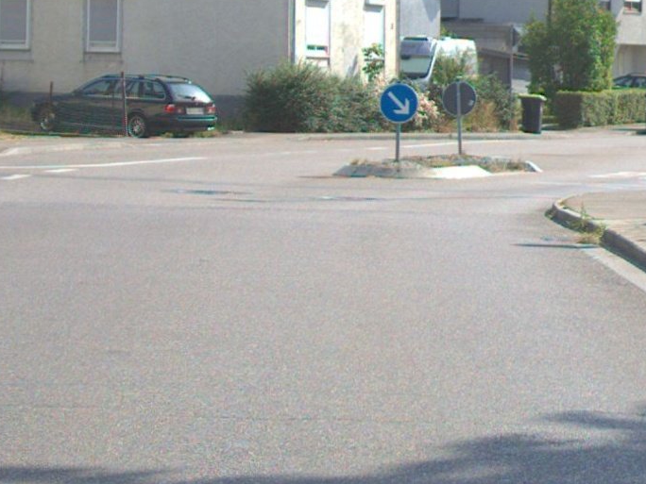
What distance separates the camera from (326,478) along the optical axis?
11913 mm

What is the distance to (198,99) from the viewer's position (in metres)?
73.8

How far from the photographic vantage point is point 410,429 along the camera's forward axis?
44.3ft

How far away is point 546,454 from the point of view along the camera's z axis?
42.4 feet

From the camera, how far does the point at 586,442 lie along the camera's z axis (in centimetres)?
1341

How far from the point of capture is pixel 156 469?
12076mm

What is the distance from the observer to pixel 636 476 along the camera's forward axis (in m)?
12.3

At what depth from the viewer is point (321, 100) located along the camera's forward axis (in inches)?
3043

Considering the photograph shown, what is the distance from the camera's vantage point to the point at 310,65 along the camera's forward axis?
256ft
